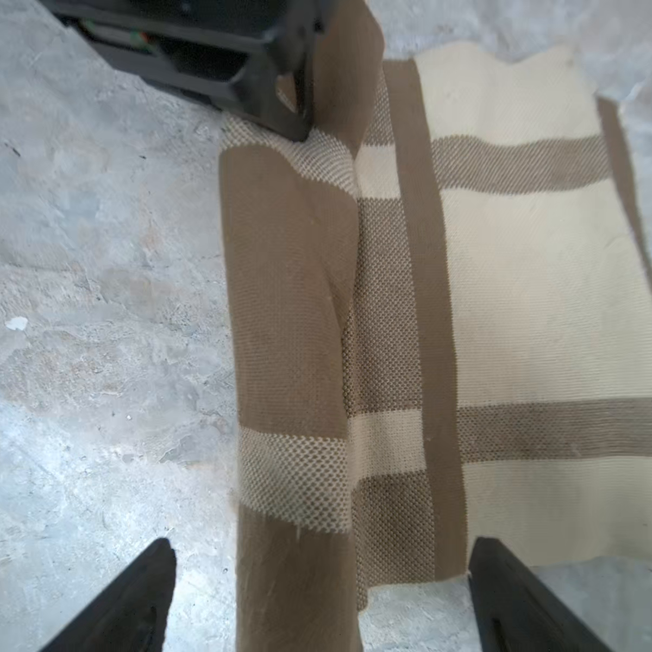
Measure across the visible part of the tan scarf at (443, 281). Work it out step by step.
Physical span ≈ 31.4 cm
Endpoints: (435, 49), (455, 575)
Span in pixels = √((455 − 435)² + (575 − 49)²) = 526 px
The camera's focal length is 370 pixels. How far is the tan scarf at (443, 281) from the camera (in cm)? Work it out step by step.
Distance from the camera = focal length × physical span / span in pixels = 370 × 31.4 / 526 = 22.1 cm
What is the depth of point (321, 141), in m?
0.20
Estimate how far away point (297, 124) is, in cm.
18.5
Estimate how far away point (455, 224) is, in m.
0.24
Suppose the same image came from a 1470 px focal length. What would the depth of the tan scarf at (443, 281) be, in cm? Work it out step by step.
Distance from the camera = focal length × physical span / span in pixels = 1470 × 31.4 / 526 = 87.8 cm
